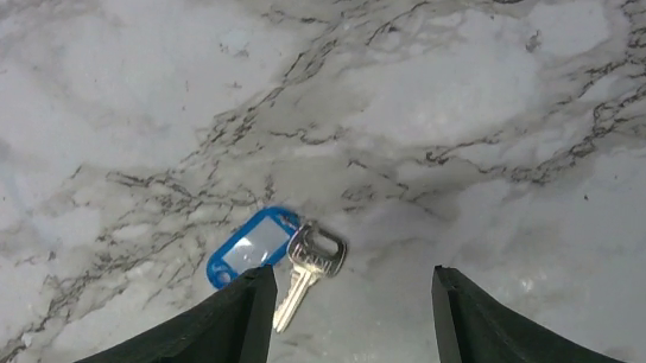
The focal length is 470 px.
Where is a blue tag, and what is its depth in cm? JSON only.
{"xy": [259, 242], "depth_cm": 20.7}
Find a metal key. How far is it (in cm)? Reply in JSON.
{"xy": [314, 262], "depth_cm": 20.8}
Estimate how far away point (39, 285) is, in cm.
22.4
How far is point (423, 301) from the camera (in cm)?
20.6
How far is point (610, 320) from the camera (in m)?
0.199
